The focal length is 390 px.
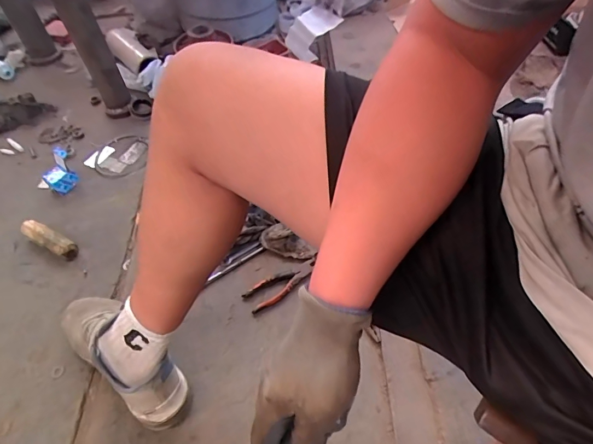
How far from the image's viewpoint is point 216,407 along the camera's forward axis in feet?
2.283

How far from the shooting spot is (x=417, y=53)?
0.968ft

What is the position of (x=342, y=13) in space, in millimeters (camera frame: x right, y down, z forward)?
(159, -728, 1366)

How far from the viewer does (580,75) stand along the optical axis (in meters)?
0.268

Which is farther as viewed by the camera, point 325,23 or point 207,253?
point 325,23

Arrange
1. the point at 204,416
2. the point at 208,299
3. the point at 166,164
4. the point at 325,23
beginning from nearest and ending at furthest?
the point at 166,164, the point at 204,416, the point at 208,299, the point at 325,23

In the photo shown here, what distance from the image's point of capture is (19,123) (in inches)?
51.07

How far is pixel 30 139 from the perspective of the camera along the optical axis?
124.6 cm

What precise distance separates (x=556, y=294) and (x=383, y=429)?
1.644ft

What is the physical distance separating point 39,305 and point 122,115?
27.55 inches

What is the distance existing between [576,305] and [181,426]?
64.0 cm

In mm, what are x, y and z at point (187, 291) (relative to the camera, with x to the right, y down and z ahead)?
(-151, 96, 541)

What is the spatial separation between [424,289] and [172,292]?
339 millimetres

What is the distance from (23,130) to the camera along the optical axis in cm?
126.9

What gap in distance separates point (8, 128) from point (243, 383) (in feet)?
3.906

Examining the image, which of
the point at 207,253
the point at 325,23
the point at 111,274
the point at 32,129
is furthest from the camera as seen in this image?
the point at 325,23

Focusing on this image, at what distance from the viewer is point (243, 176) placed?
42.7cm

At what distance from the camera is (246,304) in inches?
31.94

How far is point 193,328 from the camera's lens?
0.779 meters

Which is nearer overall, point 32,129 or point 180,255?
point 180,255

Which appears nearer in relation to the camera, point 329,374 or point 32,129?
point 329,374

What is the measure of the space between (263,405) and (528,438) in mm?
262

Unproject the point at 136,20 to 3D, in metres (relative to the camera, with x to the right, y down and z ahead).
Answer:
(-0.720, -0.907, 1.762)
